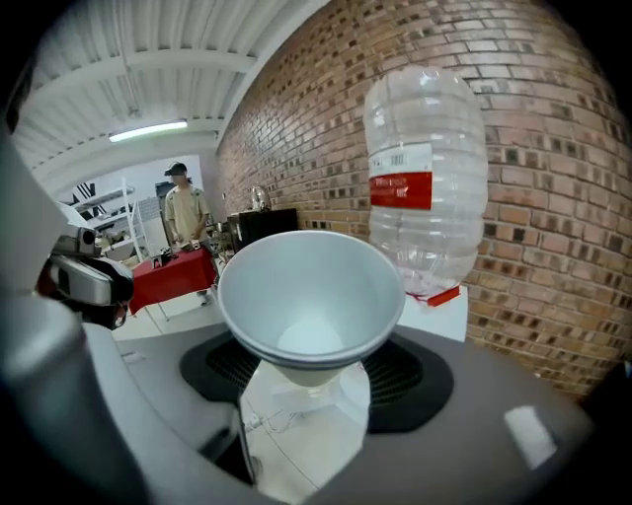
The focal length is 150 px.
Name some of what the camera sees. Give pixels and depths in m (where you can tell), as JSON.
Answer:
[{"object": "person", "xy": [183, 211], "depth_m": 1.370}, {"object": "cup", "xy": [311, 306], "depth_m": 0.104}, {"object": "clear bottle", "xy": [427, 178]}]

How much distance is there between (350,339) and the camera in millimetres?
93

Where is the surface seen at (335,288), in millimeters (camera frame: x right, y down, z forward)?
(15, 27, 98)

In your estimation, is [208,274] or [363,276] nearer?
[363,276]

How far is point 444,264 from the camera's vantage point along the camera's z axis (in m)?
0.207

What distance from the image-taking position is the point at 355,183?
2.154 feet

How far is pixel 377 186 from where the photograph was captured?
0.254 m

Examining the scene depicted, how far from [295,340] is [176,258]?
5.456 feet

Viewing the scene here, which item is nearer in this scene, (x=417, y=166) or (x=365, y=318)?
(x=365, y=318)

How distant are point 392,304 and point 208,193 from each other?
414.5 centimetres

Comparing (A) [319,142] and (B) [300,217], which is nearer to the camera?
(A) [319,142]

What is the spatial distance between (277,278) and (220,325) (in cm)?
4.3

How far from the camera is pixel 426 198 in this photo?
0.185 metres

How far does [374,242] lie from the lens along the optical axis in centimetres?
31.8

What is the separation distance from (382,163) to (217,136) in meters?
3.594

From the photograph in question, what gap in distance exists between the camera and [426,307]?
264mm

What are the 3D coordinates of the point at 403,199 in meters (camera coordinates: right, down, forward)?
(0.145, -0.078, 0.211)

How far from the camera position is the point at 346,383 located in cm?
45.5
